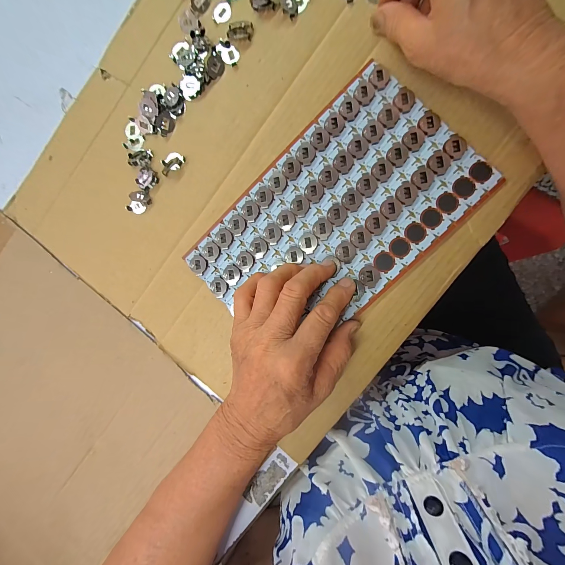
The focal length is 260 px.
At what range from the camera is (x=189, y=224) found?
0.264 m

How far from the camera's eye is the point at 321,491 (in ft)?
0.697

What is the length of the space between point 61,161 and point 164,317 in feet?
0.660

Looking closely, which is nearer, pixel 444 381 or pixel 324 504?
pixel 324 504

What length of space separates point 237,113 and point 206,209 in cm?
9.7

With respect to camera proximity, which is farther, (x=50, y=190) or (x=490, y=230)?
(x=50, y=190)

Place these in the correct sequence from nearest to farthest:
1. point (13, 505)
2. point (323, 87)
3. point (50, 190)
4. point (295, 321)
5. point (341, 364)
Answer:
point (295, 321) → point (341, 364) → point (323, 87) → point (50, 190) → point (13, 505)

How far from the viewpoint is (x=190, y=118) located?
0.863ft

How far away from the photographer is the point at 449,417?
221 millimetres

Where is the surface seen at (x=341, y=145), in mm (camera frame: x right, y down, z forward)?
(53, -124, 240)

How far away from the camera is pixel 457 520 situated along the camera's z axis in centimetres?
16.4

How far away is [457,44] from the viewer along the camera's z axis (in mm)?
179

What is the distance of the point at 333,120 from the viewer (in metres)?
0.236

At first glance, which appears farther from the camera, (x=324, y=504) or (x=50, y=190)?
(x=50, y=190)

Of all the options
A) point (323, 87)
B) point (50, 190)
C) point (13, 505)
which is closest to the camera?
point (323, 87)

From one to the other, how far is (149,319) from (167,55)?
266 millimetres

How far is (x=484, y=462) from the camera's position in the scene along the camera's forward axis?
0.185m

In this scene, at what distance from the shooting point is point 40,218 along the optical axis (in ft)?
0.939

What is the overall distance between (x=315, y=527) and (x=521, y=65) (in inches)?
13.57

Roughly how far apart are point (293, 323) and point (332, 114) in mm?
189

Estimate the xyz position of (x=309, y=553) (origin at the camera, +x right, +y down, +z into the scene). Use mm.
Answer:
(19, 189, 185)

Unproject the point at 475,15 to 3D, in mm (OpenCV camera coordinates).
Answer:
(122, -168, 166)

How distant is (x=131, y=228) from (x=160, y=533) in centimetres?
27.1
